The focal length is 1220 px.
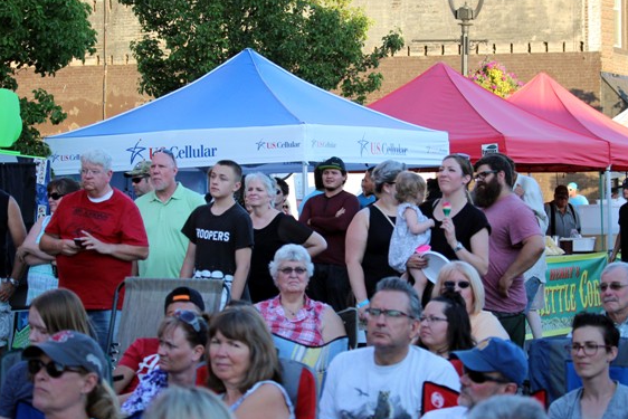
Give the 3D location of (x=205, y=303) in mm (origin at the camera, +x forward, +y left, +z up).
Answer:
(8004, 713, -615)

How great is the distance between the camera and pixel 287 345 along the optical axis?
23.1 ft

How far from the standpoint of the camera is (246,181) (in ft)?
30.5

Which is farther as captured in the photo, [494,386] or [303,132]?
[303,132]

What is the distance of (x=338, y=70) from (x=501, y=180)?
18681 millimetres

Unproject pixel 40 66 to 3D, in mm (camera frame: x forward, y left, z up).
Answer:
(18454, 4105, 2149)

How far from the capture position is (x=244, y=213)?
864 cm

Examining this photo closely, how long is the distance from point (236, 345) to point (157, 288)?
2877 mm

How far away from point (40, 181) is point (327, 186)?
443 cm

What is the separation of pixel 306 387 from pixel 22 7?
42.7ft

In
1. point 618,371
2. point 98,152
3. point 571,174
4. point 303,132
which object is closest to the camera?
point 618,371

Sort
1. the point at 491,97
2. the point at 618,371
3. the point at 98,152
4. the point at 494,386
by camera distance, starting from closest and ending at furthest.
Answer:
the point at 494,386, the point at 618,371, the point at 98,152, the point at 491,97

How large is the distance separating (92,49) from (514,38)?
65.6ft

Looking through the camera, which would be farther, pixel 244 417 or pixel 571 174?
pixel 571 174

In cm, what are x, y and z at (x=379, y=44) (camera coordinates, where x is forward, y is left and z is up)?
(3768, -202, 510)

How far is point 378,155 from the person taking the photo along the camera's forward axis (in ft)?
42.3

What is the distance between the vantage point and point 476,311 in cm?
742

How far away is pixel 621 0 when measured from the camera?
121 feet

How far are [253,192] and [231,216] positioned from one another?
53 centimetres

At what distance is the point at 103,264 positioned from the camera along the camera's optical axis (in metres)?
8.84

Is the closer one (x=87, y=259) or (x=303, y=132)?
(x=87, y=259)

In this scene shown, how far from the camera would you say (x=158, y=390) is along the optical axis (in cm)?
623

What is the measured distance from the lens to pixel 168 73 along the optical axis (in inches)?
1107
